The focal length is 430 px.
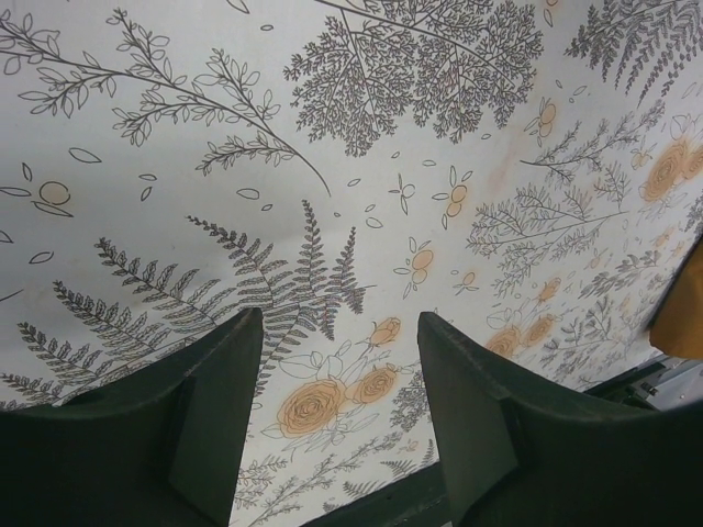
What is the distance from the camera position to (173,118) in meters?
0.130

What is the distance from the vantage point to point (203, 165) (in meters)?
0.141

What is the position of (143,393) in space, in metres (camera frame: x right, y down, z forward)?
(-0.036, 0.023, 0.077)

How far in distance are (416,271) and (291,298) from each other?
0.069 meters

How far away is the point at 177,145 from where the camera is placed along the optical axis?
0.441ft

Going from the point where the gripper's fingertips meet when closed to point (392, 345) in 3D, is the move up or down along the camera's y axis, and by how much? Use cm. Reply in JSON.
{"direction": "down", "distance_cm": 2.5}

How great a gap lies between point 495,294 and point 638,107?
135 millimetres

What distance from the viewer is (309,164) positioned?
16.0 cm

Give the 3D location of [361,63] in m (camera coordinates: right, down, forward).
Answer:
(0.007, -0.072, 0.151)

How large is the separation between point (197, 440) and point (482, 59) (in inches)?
6.84

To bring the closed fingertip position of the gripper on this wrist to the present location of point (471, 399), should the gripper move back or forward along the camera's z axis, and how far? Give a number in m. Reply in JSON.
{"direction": "back", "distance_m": 0.062}

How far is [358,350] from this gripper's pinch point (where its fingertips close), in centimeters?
8.3

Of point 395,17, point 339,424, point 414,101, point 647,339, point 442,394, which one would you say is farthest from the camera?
point 647,339

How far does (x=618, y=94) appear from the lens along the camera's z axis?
0.758 ft

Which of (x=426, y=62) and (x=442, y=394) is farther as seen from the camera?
(x=426, y=62)

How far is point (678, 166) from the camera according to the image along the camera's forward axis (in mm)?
305

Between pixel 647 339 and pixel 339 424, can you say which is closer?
pixel 339 424

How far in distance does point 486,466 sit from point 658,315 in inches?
18.43

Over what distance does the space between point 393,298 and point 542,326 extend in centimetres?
16.0

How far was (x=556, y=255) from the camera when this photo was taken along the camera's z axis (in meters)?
0.281

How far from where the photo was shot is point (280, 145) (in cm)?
15.1

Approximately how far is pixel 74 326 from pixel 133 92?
8.1 cm

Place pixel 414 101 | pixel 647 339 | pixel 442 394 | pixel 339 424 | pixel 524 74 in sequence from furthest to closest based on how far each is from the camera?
1. pixel 647 339
2. pixel 339 424
3. pixel 524 74
4. pixel 414 101
5. pixel 442 394

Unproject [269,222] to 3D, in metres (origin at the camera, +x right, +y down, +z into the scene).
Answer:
(-0.028, -0.017, 0.164)

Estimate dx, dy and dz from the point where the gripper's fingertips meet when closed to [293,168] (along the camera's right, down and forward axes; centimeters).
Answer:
(-1.7, -5.4, 0.9)

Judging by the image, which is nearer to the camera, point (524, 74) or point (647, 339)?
point (524, 74)

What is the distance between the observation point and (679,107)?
0.876 ft
